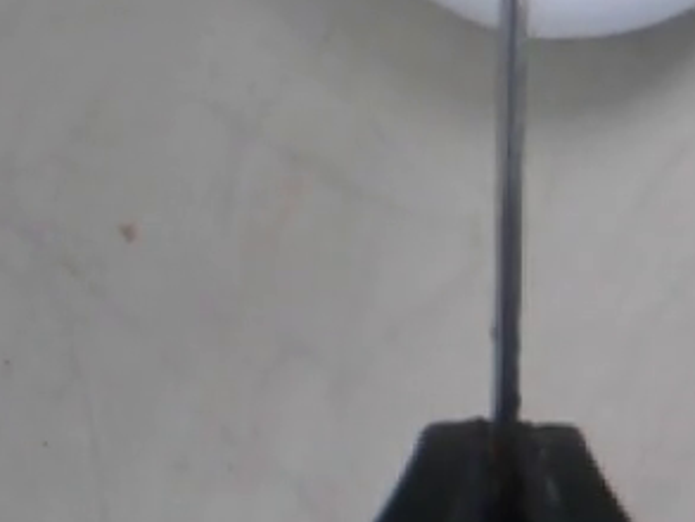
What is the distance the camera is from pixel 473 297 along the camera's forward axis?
6.23 inches

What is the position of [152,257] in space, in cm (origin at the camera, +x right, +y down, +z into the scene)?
(-2.9, -0.1, 18.0)

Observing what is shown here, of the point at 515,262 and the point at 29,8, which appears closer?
the point at 515,262

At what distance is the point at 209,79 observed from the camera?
0.548ft

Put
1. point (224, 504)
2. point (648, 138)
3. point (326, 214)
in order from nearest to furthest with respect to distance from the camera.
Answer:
point (648, 138) → point (326, 214) → point (224, 504)

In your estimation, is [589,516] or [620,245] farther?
[620,245]

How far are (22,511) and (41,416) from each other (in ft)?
0.061

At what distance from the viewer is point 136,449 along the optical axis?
191 millimetres

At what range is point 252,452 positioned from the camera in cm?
18.1

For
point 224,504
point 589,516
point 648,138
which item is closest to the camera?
point 589,516

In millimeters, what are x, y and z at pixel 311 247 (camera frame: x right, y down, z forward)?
(-5, -2, 167)

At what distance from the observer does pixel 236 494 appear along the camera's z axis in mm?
185

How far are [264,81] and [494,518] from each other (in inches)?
3.26

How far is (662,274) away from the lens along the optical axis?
0.146m

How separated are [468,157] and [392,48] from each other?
1.8 cm

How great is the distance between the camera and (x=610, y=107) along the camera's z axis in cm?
14.3

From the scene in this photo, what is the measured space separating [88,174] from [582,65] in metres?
0.078

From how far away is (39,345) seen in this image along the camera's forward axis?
0.194 meters

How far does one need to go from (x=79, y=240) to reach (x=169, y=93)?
29mm

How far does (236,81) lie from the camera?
0.166 metres

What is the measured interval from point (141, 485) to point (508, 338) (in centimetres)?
6.9

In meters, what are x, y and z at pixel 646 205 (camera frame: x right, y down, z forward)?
(0.038, -0.007, 0.144)

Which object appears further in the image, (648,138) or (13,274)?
(13,274)
